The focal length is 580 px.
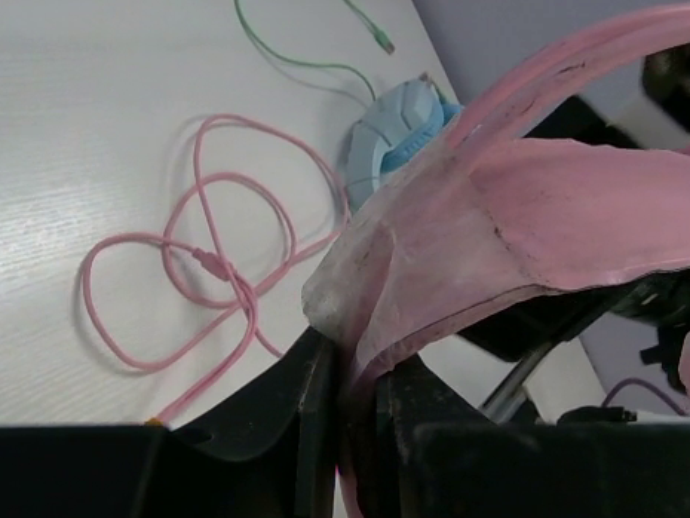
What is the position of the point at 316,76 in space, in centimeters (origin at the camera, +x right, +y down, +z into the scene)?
(-2.9, -18.9, 60.6)

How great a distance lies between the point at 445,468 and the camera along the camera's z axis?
33 mm

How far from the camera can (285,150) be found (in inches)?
21.22

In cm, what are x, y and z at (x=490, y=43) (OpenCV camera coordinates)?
(19.8, -29.3, 77.9)

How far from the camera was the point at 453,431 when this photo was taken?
0.034 metres

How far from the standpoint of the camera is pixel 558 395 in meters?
0.742

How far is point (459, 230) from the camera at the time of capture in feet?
0.342

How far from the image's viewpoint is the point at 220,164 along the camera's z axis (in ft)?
1.579

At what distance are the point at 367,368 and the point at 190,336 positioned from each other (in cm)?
33.1

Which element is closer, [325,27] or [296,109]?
[296,109]

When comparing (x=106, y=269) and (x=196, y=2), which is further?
(x=196, y=2)

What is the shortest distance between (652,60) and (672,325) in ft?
0.501

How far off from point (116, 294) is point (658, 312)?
327 millimetres

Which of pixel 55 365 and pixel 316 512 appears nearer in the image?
pixel 316 512

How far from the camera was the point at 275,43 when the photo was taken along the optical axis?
577 mm

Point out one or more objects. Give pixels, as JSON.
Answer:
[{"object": "thin pink cable", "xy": [199, 257]}]

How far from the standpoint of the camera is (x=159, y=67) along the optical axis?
47.0 centimetres

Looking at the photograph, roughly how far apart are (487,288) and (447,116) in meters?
0.539
